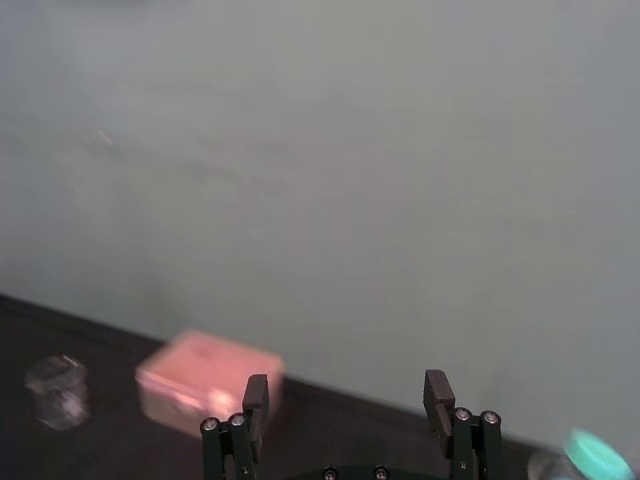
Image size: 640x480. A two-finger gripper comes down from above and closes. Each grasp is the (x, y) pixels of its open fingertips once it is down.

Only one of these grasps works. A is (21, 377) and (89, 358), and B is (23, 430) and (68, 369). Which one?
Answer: B

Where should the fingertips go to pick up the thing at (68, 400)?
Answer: [[20, 409], [96, 385]]

